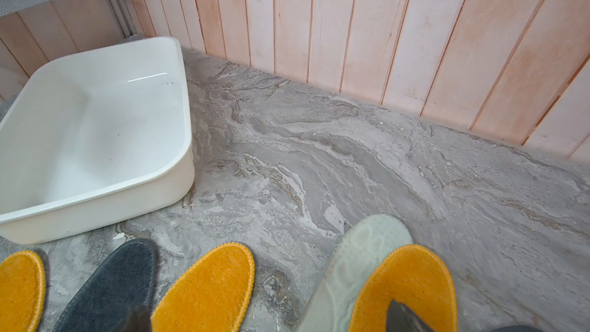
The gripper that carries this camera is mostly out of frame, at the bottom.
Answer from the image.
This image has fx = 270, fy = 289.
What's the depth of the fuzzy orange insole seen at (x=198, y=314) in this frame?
Approx. 249 millimetres.
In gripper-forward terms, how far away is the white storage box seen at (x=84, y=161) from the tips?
Approx. 294 millimetres.
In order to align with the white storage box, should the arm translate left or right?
Left.
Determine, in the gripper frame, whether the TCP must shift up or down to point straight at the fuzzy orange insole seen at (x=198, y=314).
Down.
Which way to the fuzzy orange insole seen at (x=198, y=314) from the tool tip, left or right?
Left.
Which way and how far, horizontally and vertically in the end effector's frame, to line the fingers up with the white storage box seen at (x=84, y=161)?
282 millimetres left / 82 millimetres down.
